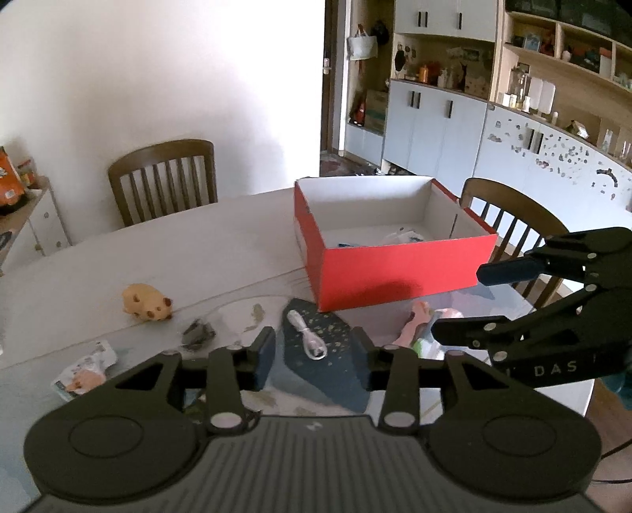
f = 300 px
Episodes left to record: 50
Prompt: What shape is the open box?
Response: Rectangular

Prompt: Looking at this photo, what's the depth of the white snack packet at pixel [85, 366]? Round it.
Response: 11 inches

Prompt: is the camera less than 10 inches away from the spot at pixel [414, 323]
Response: no

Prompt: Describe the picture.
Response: A black robot gripper faces a pale table with an open red and white box, a tan toy animal, a white cable and other small items, with chairs and white cabinets behind.

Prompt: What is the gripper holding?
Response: The gripper isn't holding anything.

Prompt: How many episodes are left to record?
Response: 50 episodes

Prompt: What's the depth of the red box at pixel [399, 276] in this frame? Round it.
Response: 15 inches

